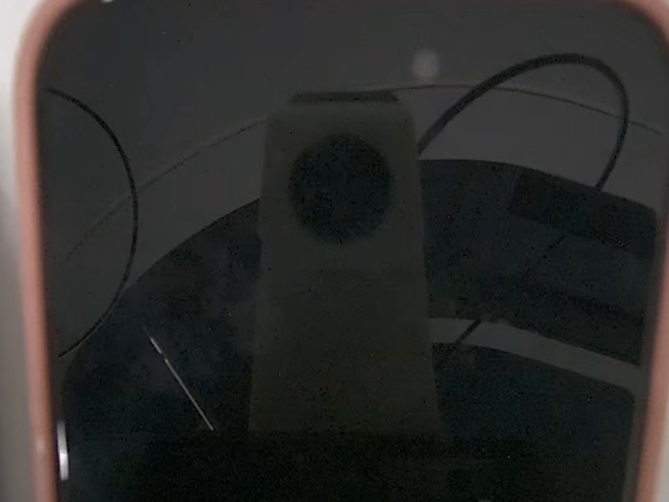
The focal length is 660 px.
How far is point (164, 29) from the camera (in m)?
0.072
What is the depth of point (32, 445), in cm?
9.0
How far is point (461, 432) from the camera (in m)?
0.082
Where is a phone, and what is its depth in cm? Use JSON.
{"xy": [363, 113], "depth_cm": 7.4}
